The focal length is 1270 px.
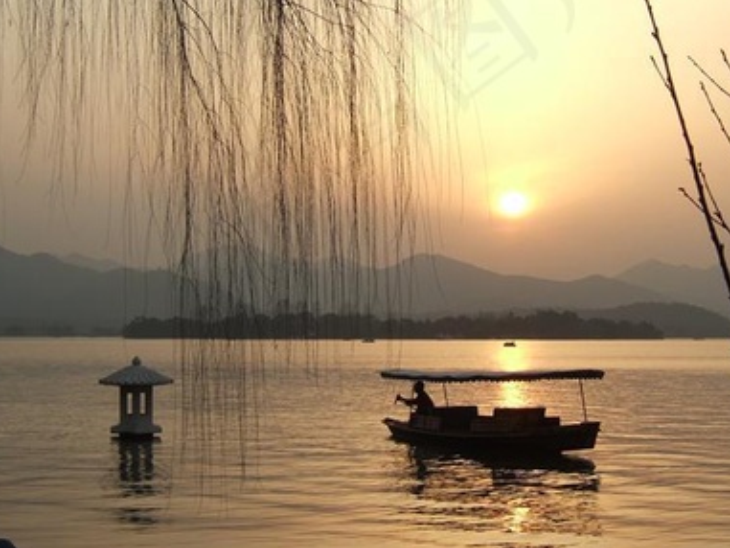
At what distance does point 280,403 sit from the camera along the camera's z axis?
239 feet

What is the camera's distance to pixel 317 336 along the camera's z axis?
3.82 meters

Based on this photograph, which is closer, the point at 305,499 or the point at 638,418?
the point at 305,499

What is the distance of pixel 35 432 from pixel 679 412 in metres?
28.9

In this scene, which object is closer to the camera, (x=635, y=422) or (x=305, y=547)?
(x=305, y=547)

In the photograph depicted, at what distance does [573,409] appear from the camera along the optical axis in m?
70.1

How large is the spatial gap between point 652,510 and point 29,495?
12.1 meters

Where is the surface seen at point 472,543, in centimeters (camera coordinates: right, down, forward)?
(161, 403, 1885)

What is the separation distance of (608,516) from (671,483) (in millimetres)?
5986

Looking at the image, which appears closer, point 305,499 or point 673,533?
point 673,533

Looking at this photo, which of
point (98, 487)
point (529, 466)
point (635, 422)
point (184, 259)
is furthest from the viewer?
point (635, 422)

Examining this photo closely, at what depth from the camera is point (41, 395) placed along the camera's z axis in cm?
7560

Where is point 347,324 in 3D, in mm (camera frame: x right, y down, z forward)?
(-53, 158, 3957)

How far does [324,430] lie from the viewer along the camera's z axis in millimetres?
47458

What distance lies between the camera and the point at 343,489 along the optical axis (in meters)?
26.9

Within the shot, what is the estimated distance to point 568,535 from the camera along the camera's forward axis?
19.9 m

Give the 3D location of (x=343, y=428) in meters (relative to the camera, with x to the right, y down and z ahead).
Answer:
(-0.82, 5.96, 48.99)

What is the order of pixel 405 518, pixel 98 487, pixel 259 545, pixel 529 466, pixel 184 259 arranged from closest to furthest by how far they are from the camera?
pixel 184 259, pixel 259 545, pixel 405 518, pixel 98 487, pixel 529 466

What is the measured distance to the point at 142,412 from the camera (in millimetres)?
34306

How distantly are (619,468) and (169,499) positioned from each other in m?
12.6

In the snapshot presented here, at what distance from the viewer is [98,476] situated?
95.7ft

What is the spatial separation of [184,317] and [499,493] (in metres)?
23.3

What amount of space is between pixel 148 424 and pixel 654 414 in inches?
1149
